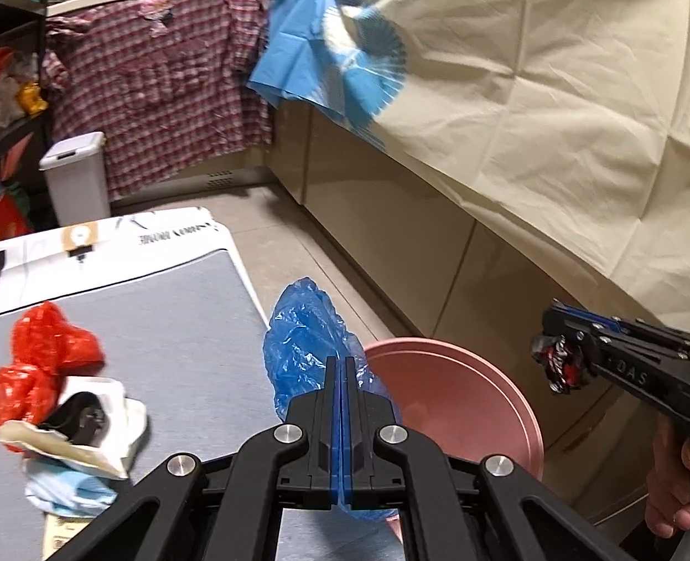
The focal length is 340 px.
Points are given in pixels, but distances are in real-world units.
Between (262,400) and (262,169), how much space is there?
47.80 inches

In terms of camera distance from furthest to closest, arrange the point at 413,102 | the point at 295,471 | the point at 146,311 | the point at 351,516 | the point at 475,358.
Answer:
1. the point at 413,102
2. the point at 475,358
3. the point at 146,311
4. the point at 351,516
5. the point at 295,471

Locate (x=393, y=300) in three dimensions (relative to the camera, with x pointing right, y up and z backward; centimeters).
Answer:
(10.2, -4.2, -70.9)

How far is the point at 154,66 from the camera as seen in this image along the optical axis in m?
0.81

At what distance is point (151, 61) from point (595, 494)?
162.3 cm

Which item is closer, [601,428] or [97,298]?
[97,298]

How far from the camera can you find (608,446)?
44.6cm

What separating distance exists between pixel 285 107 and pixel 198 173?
437mm

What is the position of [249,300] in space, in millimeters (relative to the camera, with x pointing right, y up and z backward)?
(-97, -21, -336)

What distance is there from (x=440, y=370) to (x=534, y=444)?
0.15 meters

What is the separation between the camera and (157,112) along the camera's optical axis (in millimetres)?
908

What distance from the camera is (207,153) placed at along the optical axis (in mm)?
1080

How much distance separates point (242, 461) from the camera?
65 mm

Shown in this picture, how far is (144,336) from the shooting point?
28.8 cm

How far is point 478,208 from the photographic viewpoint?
383 millimetres

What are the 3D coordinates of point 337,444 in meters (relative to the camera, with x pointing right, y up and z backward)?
(-0.002, -0.041, -0.078)

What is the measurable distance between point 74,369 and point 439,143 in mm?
487

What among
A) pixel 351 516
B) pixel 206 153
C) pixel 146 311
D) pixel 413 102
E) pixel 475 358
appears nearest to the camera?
pixel 351 516

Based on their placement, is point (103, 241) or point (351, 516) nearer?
point (351, 516)

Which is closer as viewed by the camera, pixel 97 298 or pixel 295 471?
pixel 295 471

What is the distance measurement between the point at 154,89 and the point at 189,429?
109.3cm

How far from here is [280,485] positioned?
6.3 cm

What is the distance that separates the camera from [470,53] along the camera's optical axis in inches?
13.49
